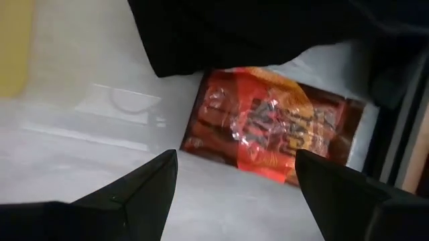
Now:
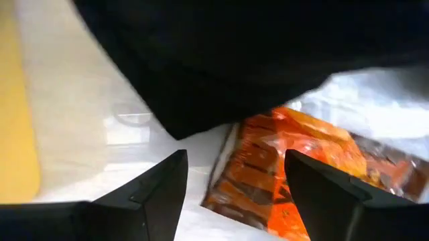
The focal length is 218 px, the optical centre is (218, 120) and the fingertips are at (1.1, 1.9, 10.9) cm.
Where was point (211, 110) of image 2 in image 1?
[197, 56]
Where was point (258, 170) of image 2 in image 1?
[223, 114]
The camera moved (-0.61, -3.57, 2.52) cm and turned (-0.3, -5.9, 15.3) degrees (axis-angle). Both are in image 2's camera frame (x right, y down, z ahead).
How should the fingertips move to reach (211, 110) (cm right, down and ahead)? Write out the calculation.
Match in image 1: (197, 56)
Lens distortion: small
Without the rotation = (197, 56) rotated by (0.3, 5.9, -15.3) degrees = (203, 60)
Parallax in y = 60 − 110 = -50 px
Pixels from centre = 60 − 120 = -60 px
Depth = (focal length × move down − pixels from centre × move ahead) / parallax = (218 × (-3.57) − (-60) × 2.52) / (-50) = (-778.26 − (-151.2)) / (-50) = -627.06 / (-50) = 12.5 cm
Right of the camera = (x − centre x) × depth / focal length = (211 − 218) × 12.5 / 218 = -0.4 cm
Down from the camera = (y − centre y) × depth / focal length = (110 − 120) × 12.5 / 218 = -0.6 cm
From the fingertips = (right, down, depth) − fingertips = (-0.4, -0.6, 12.5) − (1.1, 1.9, 10.9) = (-1.5, -2.5, 1.6) cm
Would the fingertips close on that exact spot? no
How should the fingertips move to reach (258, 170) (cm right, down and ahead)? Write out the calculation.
Match in image 1: (223, 114)
Lens distortion: small
Without the rotation = (223, 114) rotated by (0.3, 5.9, -15.3) degrees = (243, 109)
Parallax in y = 109 − 170 = -61 px
Pixels from centre = 109 − 120 = -11 px
Depth = (focal length × move down − pixels from centre × move ahead) / parallax = (218 × (-3.57) − (-11) × 2.52) / (-61) = (-778.26 − (-27.72)) / (-61) = -750.54 / (-61) = 12.3 cm
Right of the camera = (x − centre x) × depth / focal length = (258 − 218) × 12.3 / 218 = 2.3 cm
Down from the camera = (y − centre y) × depth / focal length = (170 − 120) × 12.3 / 218 = 2.8 cm
From the fingertips = (right, down, depth) − fingertips = (2.3, 2.8, 12.3) − (1.1, 1.9, 10.9) = (1.2, 0.9, 1.4) cm
Would the fingertips close on that exact spot? maybe
